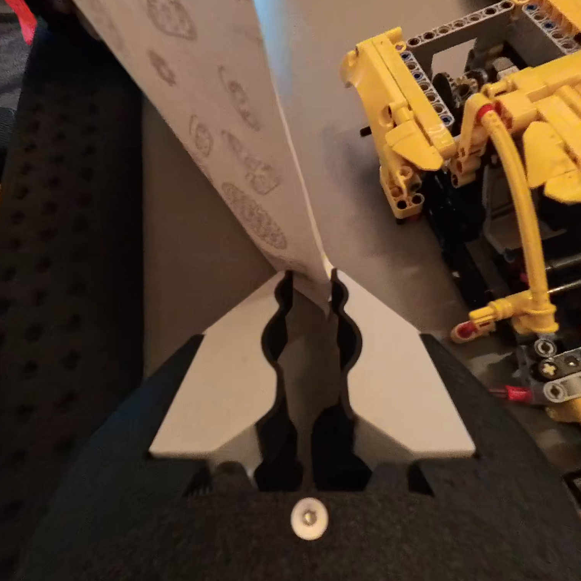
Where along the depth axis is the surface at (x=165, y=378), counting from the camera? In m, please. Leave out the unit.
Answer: 0.082
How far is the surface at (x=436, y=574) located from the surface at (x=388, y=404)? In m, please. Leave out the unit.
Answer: 0.033
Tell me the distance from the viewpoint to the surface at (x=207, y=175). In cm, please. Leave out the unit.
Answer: 12.3
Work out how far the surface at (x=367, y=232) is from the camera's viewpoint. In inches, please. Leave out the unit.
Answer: 7.0
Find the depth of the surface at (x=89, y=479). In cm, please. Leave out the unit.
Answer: 6.1
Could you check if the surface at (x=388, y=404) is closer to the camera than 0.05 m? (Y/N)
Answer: N
